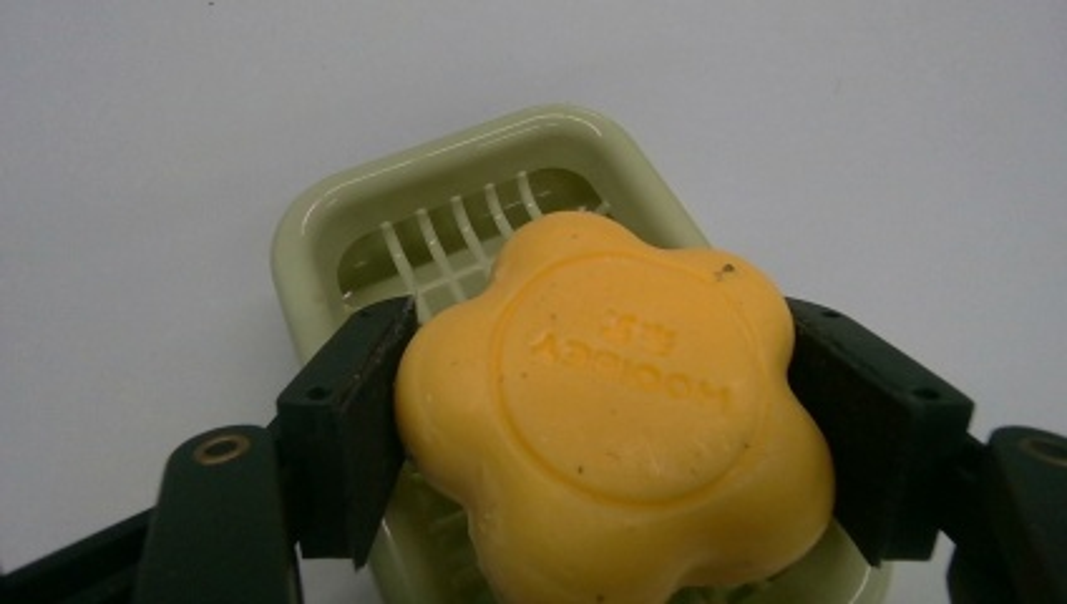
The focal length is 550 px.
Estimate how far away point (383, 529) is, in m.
0.082
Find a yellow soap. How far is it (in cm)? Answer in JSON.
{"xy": [605, 421], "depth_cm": 6.7}
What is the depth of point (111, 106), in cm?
16.2
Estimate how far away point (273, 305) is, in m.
0.138
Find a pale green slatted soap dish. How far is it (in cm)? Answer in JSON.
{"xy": [393, 232], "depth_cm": 12.6}
